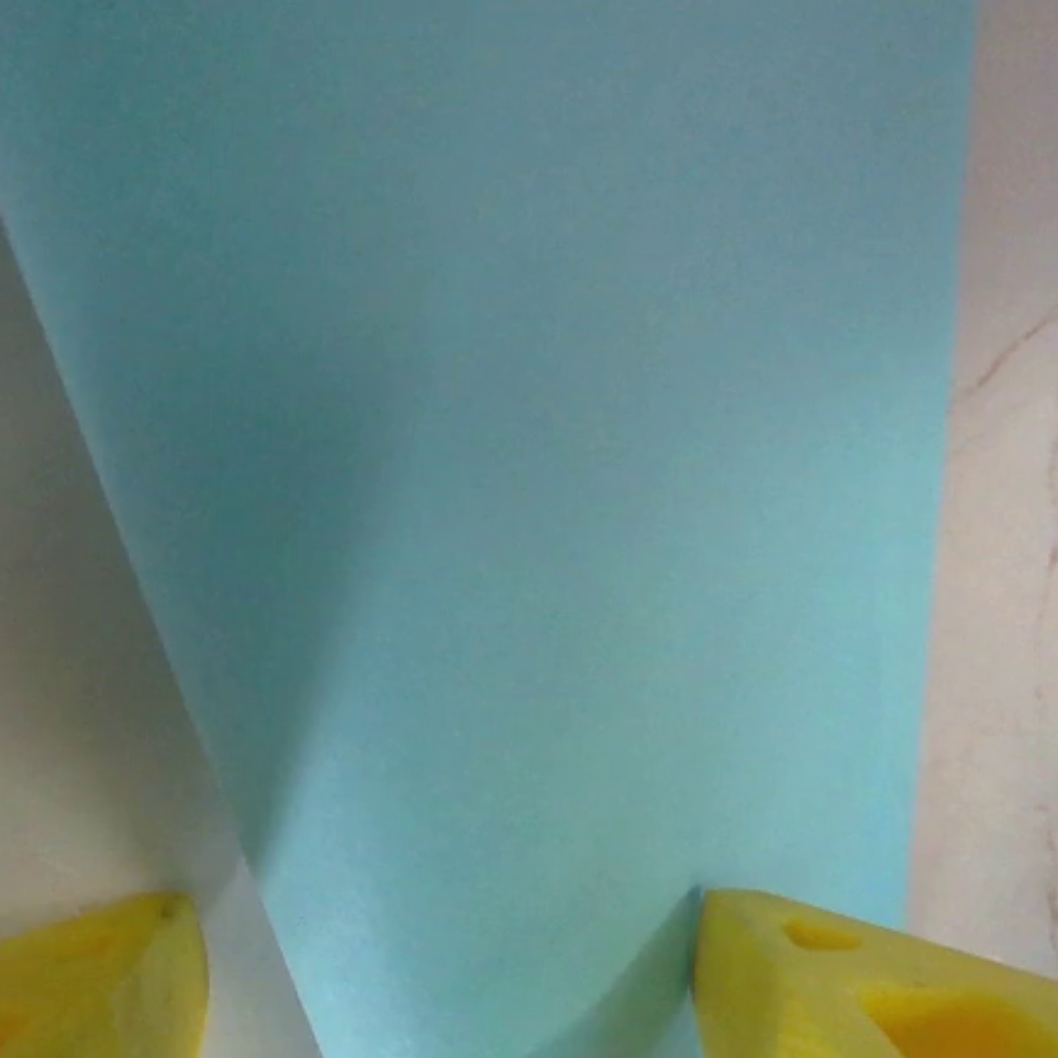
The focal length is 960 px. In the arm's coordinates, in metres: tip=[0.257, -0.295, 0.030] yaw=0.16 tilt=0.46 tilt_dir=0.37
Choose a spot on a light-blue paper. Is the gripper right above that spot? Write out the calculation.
Light-blue paper: pixel (498, 340)
Spot straight below the gripper: (413, 891)
Offset right in the image ≈ 0.010 m
Offset up in the image ≈ 0.055 m
Image right, in the arm's axes = (cos(yaw), sin(yaw)) = (cos(0.16), sin(0.16)) = (0.987, 0.159)
Image up, in the arm's axes = (-sin(yaw), cos(yaw)) = (-0.159, 0.987)
Move = offset right * image right + offset up * image up = 0.010 * (0.987, 0.159) + 0.055 * (-0.159, 0.987) = (0.001, 0.056) m
Target = tip + move = (0.257, -0.295) + (0.001, 0.056) = (0.258, -0.239) m
Distance to move = sqrt(0.001^2 + 0.056^2) = 0.056 m
Lined up (within 0.02 m)? 0.056 >= 0.02, so no
